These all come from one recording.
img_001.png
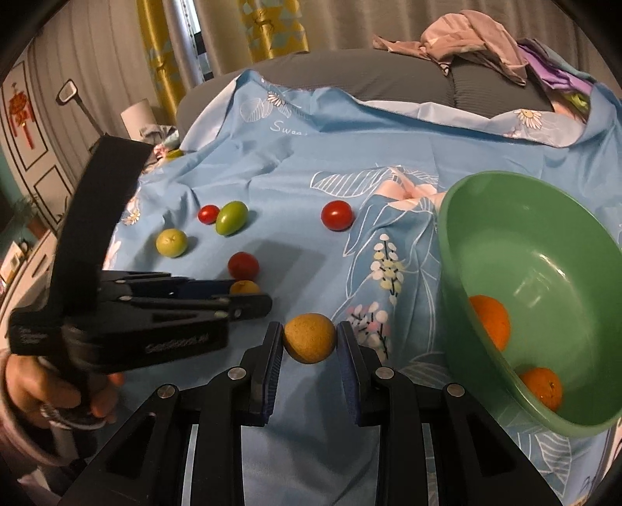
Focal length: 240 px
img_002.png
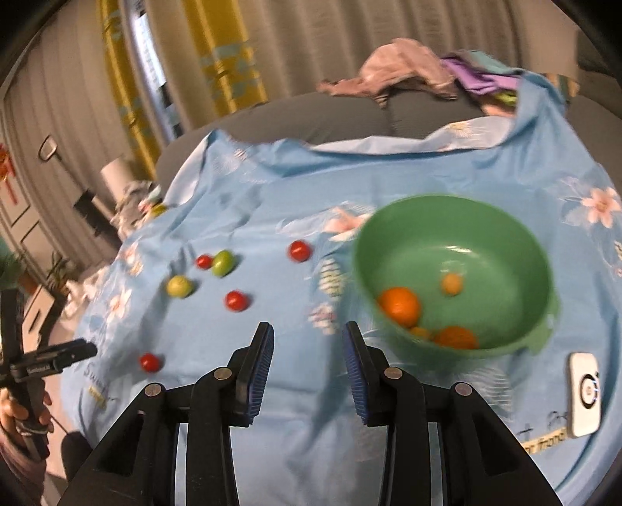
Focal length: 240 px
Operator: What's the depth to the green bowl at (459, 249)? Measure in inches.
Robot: 10.3 inches
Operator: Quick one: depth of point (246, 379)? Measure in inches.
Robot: 3.0 inches
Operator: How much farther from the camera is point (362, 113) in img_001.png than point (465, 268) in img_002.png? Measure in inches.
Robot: 6.7 inches
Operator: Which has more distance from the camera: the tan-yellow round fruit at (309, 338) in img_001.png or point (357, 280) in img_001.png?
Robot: point (357, 280) in img_001.png
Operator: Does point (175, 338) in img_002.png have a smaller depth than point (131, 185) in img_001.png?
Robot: nope
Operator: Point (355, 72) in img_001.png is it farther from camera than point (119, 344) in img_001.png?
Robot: yep
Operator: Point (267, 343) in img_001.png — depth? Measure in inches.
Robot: 4.0 inches
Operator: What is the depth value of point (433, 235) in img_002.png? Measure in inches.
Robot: 10.8 inches
